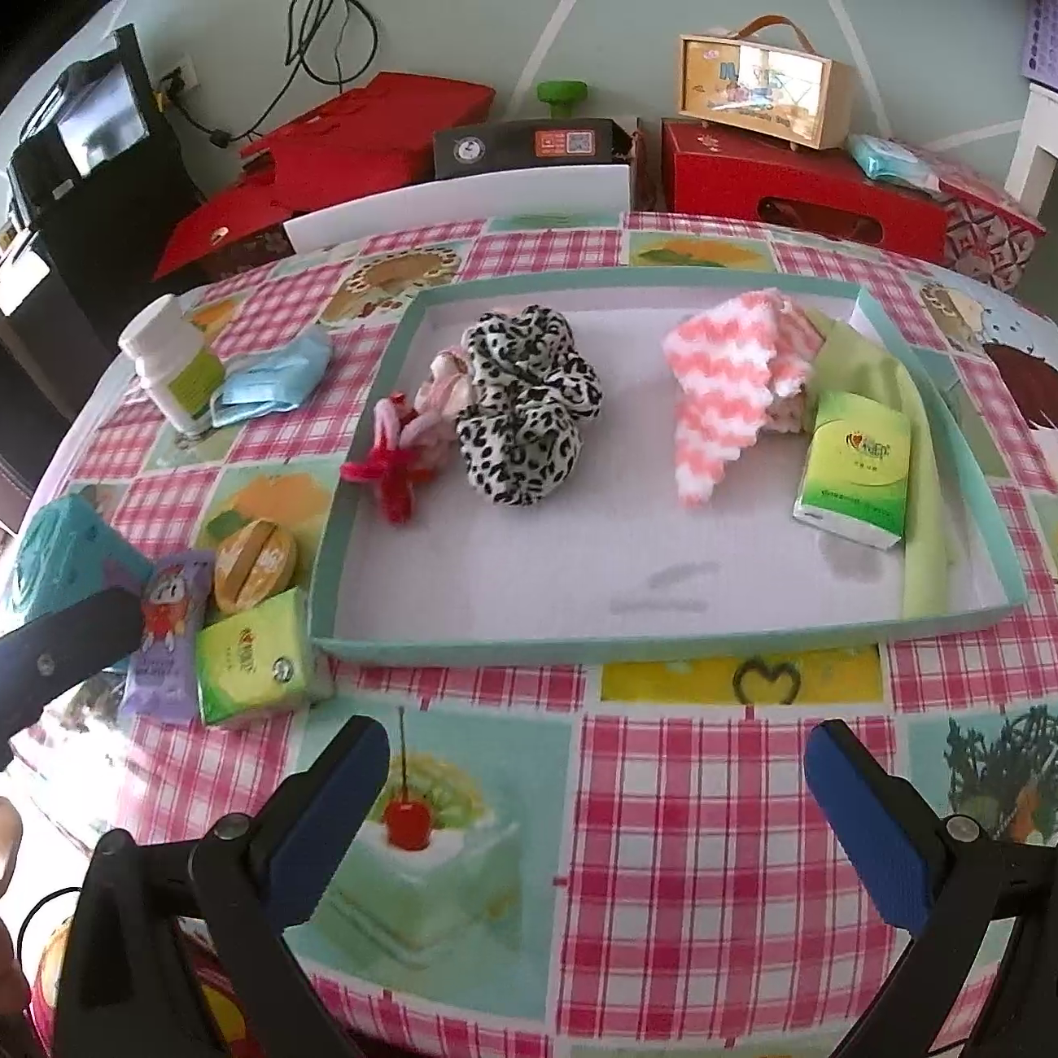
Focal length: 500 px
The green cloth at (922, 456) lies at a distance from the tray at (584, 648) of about 174 mm.
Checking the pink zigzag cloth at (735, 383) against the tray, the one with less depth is the tray.
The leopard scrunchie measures 66 mm across.
